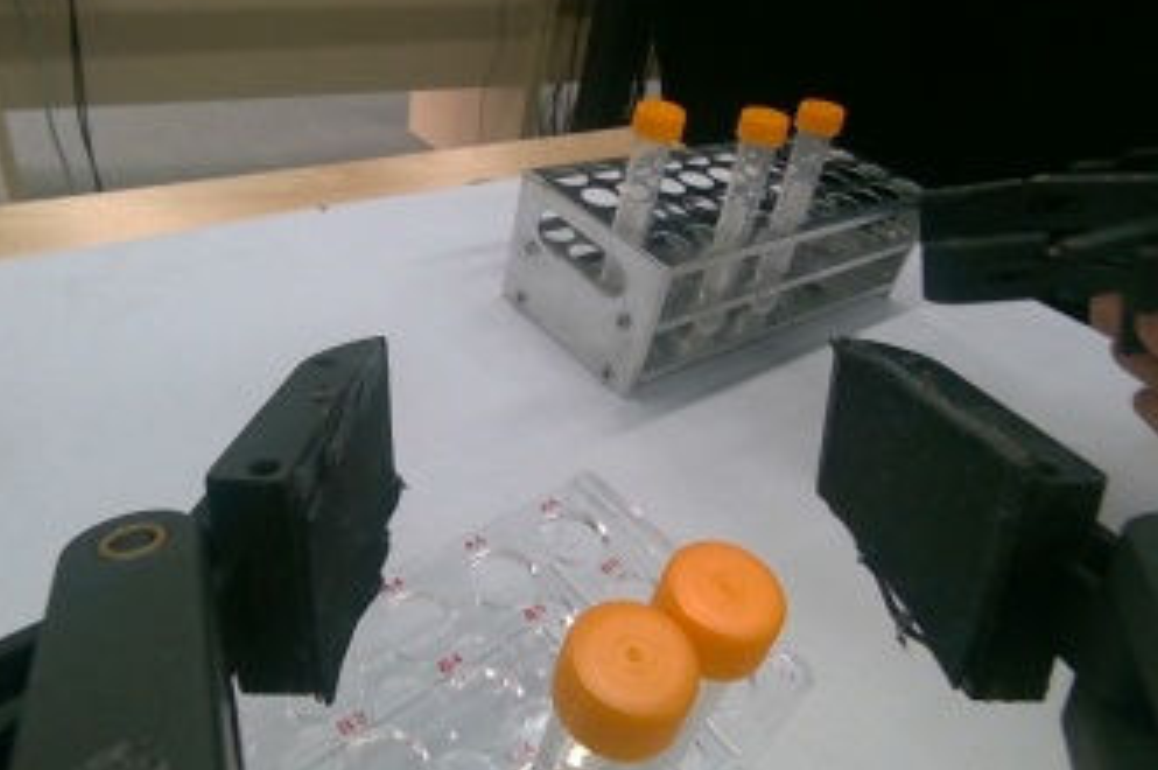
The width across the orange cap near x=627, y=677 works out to 1.9 cm.
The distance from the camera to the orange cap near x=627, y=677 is 10.9 cm.
